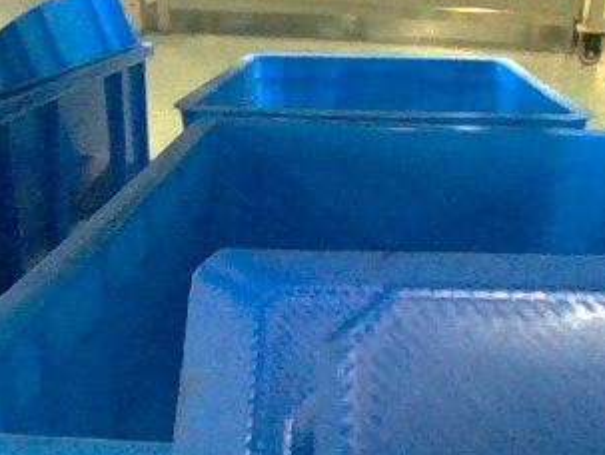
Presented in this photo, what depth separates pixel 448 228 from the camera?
0.589 meters

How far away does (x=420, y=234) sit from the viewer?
0.593m

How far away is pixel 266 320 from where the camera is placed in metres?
0.068

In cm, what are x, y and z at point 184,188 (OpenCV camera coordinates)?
(-6.8, -2.2, 48.1)

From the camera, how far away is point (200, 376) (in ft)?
0.220

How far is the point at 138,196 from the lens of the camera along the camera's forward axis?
15.35 inches

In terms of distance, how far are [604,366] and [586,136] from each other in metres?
0.534

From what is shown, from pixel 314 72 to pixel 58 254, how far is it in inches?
28.76

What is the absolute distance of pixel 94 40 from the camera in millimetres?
838

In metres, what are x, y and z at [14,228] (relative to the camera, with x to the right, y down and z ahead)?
(-0.215, 0.002, 0.627)

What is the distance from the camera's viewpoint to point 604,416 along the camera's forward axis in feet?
0.206

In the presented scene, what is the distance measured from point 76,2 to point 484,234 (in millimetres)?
475

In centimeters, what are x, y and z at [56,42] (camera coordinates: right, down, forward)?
(-21.3, -16.1, 73.8)

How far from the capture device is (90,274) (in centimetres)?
31.0

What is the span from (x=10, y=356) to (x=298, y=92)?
79.7 cm

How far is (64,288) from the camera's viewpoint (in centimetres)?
28.3
